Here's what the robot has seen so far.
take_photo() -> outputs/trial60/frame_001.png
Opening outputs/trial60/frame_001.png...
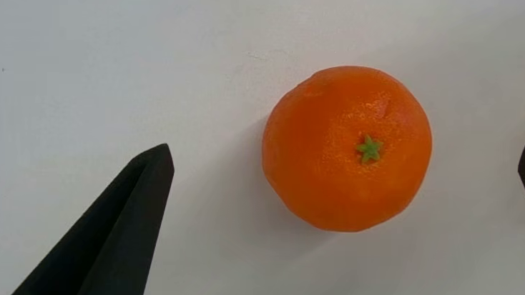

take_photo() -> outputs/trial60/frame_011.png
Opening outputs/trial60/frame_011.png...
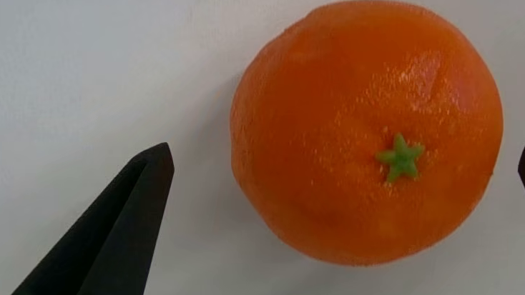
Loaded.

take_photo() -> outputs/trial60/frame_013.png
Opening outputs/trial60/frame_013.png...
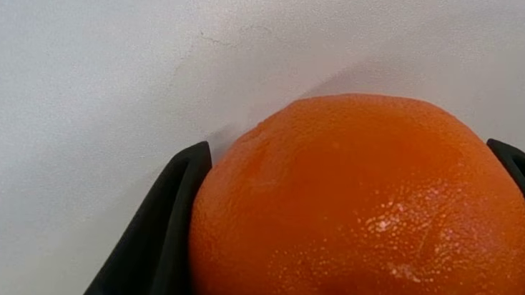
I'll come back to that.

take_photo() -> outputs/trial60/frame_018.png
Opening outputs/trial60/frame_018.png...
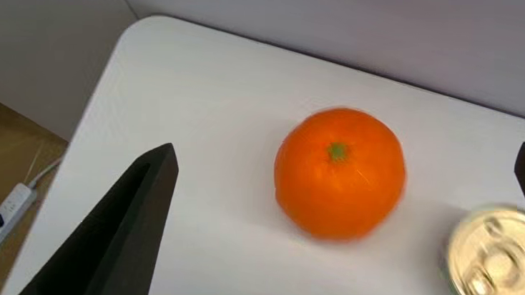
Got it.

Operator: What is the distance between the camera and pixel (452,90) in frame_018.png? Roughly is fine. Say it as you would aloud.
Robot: Thirty-one centimetres
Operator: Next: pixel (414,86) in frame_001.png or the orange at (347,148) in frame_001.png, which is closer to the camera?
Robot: The orange at (347,148) in frame_001.png
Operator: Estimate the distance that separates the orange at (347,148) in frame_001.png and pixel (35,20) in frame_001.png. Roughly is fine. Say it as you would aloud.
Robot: Seventeen centimetres
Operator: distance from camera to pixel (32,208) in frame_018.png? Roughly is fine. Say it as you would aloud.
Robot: One hundred eighteen centimetres
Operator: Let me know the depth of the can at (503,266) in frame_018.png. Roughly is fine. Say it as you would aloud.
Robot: Twenty-four centimetres
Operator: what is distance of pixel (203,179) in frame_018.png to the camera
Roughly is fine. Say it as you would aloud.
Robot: Thirty-two centimetres
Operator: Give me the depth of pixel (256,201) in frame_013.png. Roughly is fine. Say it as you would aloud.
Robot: Eight centimetres
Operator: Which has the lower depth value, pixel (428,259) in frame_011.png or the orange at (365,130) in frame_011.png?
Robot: The orange at (365,130) in frame_011.png
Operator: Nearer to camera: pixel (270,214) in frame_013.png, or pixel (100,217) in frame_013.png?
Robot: Pixel (270,214) in frame_013.png
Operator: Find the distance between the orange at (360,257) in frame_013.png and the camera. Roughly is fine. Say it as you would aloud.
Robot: Seven centimetres
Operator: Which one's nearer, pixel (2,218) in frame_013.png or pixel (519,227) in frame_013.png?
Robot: Pixel (519,227) in frame_013.png
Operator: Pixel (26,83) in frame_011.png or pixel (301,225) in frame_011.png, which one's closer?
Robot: Pixel (301,225) in frame_011.png
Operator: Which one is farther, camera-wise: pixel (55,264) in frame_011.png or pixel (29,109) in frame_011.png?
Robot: Pixel (29,109) in frame_011.png
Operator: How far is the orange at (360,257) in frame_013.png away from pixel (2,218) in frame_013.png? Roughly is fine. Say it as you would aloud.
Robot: Twelve centimetres
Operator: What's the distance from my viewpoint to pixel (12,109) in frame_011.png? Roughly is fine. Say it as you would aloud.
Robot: Seventeen centimetres
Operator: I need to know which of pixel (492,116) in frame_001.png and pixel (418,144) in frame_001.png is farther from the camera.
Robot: Pixel (492,116) in frame_001.png
